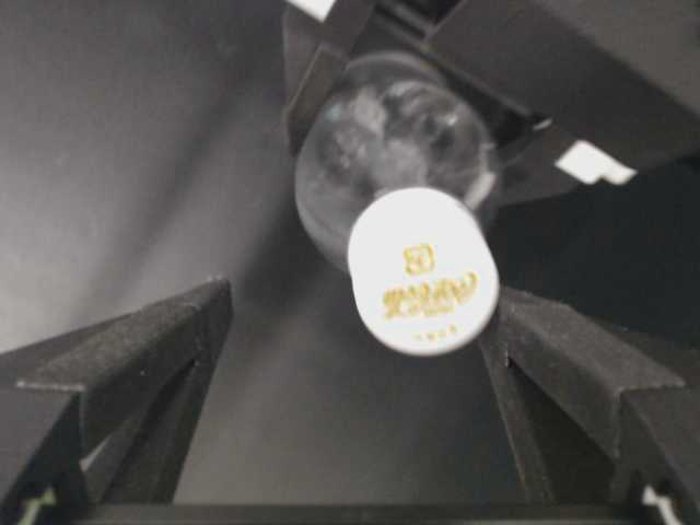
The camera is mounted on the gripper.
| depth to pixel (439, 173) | 187mm |
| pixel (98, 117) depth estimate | 306mm |
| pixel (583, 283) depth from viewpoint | 333mm |
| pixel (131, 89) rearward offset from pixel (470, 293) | 163mm |
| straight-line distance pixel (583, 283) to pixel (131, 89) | 221mm |
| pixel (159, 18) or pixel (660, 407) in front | pixel (660, 407) |
